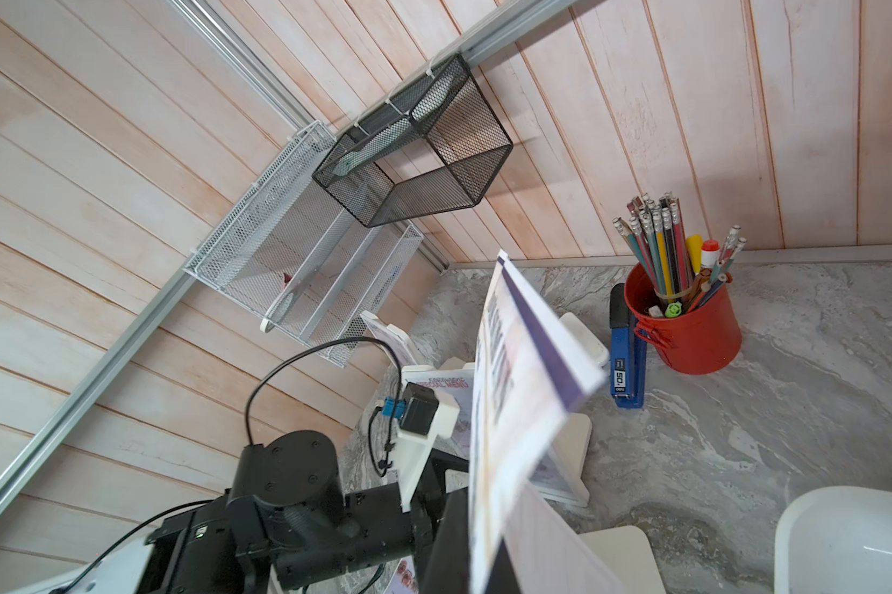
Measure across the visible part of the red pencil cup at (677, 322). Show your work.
Real size ≈ 13.1 cm
Endpoints: (632, 312), (741, 336)
Apparent size = sqrt((741 - 632)^2 + (336 - 312)^2) = 112 px
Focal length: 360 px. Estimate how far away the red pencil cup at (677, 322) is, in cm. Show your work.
Depth = focal length * real size / apparent size = 360 * 13.1 / 112 = 42.1 cm
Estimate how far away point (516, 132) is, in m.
0.550
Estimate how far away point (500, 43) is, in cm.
39.8
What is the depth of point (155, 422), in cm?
64.5
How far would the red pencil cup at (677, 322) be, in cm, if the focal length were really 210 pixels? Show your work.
Depth = focal length * real size / apparent size = 210 * 13.1 / 112 = 24.6 cm
